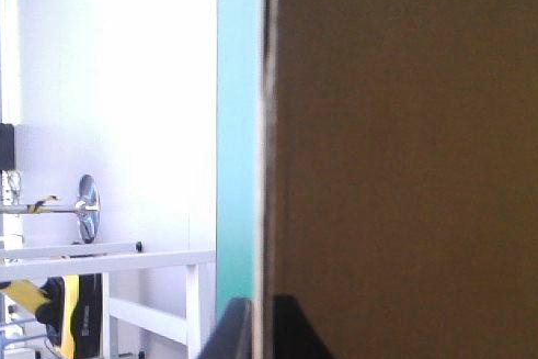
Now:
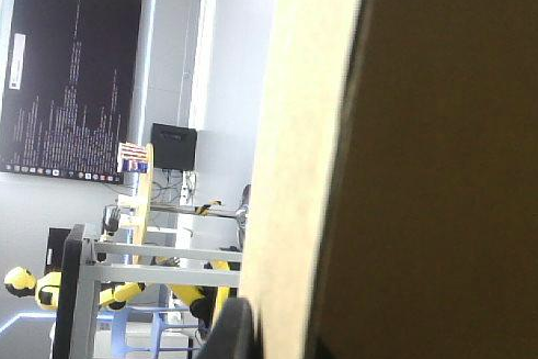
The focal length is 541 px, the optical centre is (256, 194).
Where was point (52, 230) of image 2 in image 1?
out of view
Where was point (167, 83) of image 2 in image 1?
out of view
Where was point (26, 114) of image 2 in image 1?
out of view
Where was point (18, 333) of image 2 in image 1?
out of view
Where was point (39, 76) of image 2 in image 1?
out of view
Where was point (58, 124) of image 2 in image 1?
out of view
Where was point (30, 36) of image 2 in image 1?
out of view
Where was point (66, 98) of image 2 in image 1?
out of view
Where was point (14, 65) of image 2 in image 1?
out of view
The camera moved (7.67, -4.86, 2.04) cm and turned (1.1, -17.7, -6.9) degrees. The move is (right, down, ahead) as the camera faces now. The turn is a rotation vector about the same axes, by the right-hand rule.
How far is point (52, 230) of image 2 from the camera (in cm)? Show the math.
Same point in image 1: out of view, so can't triangulate
Estimated depth ≈ 475.1 cm
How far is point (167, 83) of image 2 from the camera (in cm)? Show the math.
Same point in image 1: out of view, so can't triangulate
Estimated depth ≈ 491.1 cm
